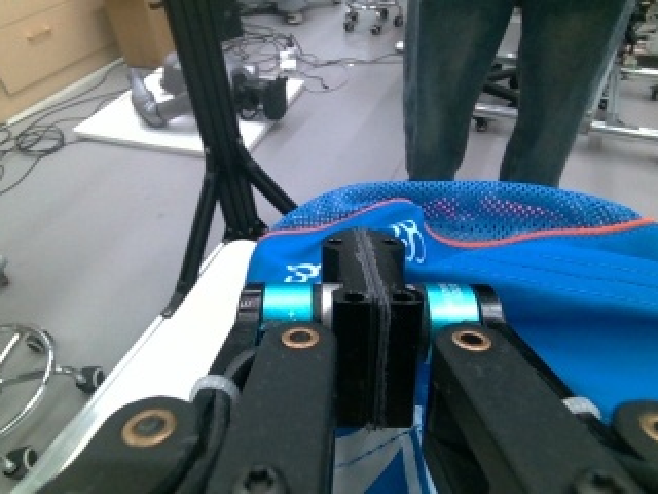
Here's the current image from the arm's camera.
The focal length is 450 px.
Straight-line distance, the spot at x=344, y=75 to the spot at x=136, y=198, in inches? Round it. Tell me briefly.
Going straight from the spot at x=344, y=75 to the spot at x=136, y=198 covers 49 inches.
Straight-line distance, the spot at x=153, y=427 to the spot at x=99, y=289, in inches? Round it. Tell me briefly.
Going straight from the spot at x=153, y=427 to the spot at x=99, y=289 covers 57 inches.
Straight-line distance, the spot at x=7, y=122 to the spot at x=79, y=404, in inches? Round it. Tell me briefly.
Going straight from the spot at x=7, y=122 to the spot at x=79, y=404 covers 71 inches.
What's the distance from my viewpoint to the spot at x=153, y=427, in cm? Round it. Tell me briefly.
The spot at x=153, y=427 appears at a camera distance of 5 centimetres.
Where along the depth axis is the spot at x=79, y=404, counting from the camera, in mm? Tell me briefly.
Looking through the camera, the spot at x=79, y=404 is about 1039 millimetres away.
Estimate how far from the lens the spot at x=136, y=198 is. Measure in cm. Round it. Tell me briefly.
The estimated depth of the spot at x=136, y=198 from the camera is 164 centimetres.
